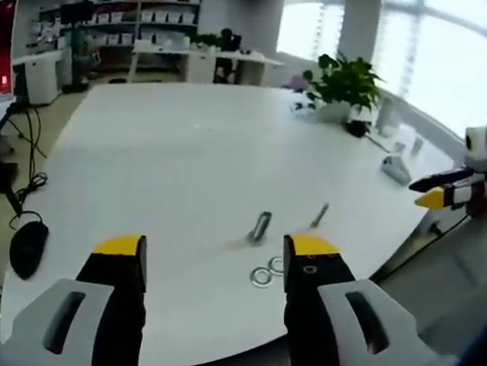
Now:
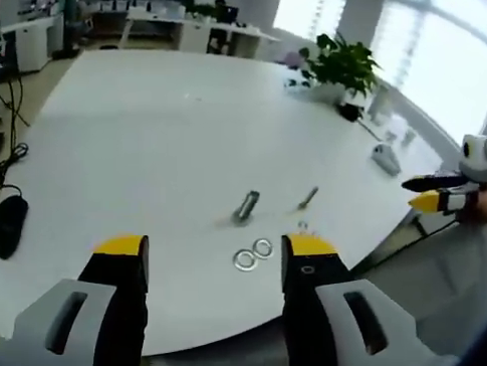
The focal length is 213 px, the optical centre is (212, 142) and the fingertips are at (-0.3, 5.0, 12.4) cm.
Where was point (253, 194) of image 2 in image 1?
[266, 215]
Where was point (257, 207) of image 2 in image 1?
[270, 227]
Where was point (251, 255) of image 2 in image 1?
[267, 272]
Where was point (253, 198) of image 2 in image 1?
[266, 218]
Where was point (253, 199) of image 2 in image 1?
[266, 219]
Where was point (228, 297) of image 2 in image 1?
[243, 312]
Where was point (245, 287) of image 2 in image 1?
[259, 302]
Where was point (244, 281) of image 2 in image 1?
[258, 296]
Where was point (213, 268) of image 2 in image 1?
[228, 286]
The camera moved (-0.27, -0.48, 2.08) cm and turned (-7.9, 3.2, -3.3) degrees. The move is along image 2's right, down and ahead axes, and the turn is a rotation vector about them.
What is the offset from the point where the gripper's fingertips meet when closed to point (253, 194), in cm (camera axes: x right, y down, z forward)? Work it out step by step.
Same point in image 1: (266, 215)
Lens distortion: small
Without the rotation = (266, 215) rotated by (7.9, -3.2, 3.3) degrees = (249, 185)
Disparity in y = 185 - 194 = -9 px, too small to triangulate
Depth by eye ≈ 30.0 cm
Right of the camera ≈ 6.0 cm
Down from the camera ≈ 7.5 cm
Offset = (right, down, depth) - fingertips = (6.0, 7.5, 30.0) - (-0.3, 5.0, 12.4) = (6.3, 2.5, 17.6) cm
Between the fingers? no
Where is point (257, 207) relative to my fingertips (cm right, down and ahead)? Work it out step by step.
Same point in image 1: (270, 227)
Lens distortion: too large to triangulate
Depth by eye ≈ 36.5 cm
Right of the camera ≈ 8.2 cm
Down from the camera ≈ 11.7 cm
Offset = (right, down, depth) - fingertips = (8.2, 11.7, 36.5) - (-0.3, 5.0, 12.4) = (8.5, 6.7, 24.1) cm
Between the fingers? no
